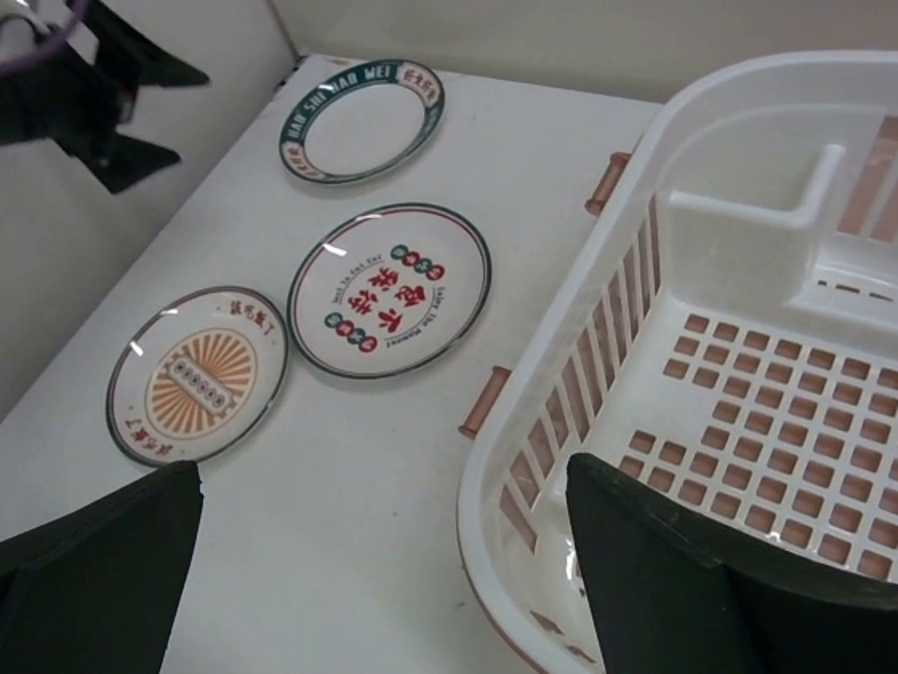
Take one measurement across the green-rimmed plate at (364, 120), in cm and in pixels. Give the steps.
Actual span ≈ 19.7 cm
Opposite edges: (284, 161), (440, 83)
Apparent span = √((440 - 284)² + (161 - 83)²) = 174 px
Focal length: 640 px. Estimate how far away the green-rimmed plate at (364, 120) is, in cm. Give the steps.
Distance from the camera = focal length · actual span / apparent span = 640 · 19.7 / 174 = 72.5 cm
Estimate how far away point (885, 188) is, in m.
0.418
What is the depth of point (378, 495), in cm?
51.1
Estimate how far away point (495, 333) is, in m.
0.551
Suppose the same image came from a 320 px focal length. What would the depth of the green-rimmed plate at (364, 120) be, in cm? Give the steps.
Distance from the camera = focal length · actual span / apparent span = 320 · 19.7 / 174 = 36.2 cm
